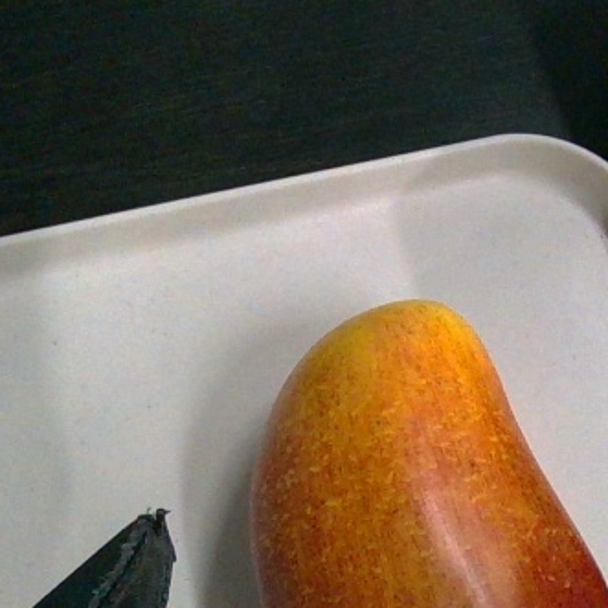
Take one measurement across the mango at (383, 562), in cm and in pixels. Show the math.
Real span: about 5.6 cm
Edge pixels: (260, 585), (573, 527)
Apparent span = sqrt((573 - 260)^2 + (585 - 527)^2) = 318 px
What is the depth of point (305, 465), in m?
0.131
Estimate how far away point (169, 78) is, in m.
0.228
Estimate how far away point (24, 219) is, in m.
0.208
